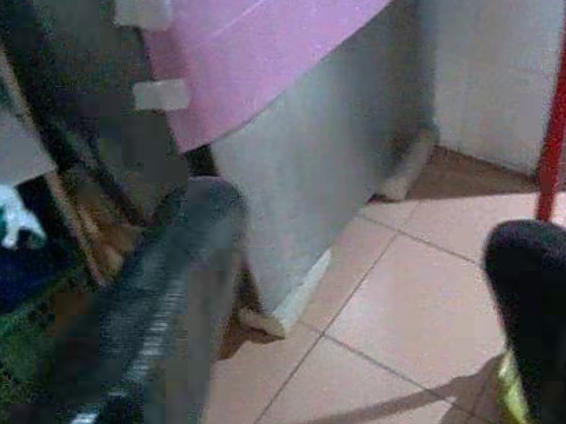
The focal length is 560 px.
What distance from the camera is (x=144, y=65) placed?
637 mm

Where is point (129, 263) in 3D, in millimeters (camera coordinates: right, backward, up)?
(-21, -77, -7)

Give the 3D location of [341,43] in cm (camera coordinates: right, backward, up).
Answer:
(9.4, -88.4, 26.9)

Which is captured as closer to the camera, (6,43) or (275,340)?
(6,43)

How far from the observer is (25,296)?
0.88 metres

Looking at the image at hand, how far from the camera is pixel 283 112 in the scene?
2.671 ft

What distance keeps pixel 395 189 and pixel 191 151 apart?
2.056 feet

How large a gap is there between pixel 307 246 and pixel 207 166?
331 mm

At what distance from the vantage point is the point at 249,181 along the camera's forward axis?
803 millimetres

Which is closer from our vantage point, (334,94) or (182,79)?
(182,79)

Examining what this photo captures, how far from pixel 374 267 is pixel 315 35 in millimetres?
523

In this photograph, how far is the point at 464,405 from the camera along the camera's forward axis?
91.6cm

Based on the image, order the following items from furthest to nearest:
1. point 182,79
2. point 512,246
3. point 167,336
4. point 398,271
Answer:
point 398,271 > point 182,79 > point 512,246 > point 167,336

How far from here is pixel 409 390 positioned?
3.116 feet

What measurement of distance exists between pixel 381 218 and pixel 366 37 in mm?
433

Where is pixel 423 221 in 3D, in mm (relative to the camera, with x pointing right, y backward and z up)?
(308, -1211, -21)

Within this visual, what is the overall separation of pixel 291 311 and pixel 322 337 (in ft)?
0.25

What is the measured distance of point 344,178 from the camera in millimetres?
1045

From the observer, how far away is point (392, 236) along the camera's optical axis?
3.909ft

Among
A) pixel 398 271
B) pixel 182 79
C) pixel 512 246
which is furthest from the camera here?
pixel 398 271

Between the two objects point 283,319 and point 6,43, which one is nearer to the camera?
point 6,43

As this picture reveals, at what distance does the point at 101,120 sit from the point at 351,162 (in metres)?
0.45

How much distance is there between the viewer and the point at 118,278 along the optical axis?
0.242ft
